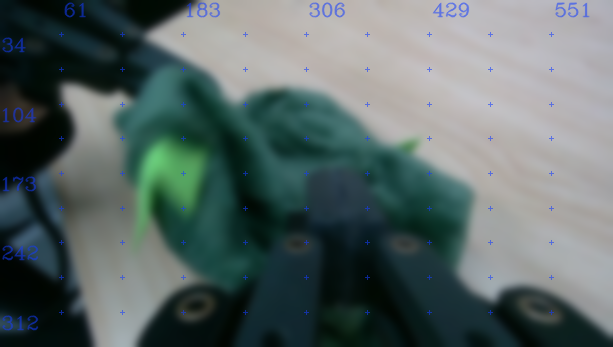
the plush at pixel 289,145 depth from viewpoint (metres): 0.16
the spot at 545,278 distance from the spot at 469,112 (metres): 0.12
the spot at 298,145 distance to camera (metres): 0.16
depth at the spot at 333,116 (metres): 0.17
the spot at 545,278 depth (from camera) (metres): 0.15
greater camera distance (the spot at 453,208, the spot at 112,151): spot at 112,151
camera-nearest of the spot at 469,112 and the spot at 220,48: spot at 469,112
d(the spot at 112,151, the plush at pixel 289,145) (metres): 0.21
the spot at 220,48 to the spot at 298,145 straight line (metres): 0.25
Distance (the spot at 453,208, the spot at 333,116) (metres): 0.09
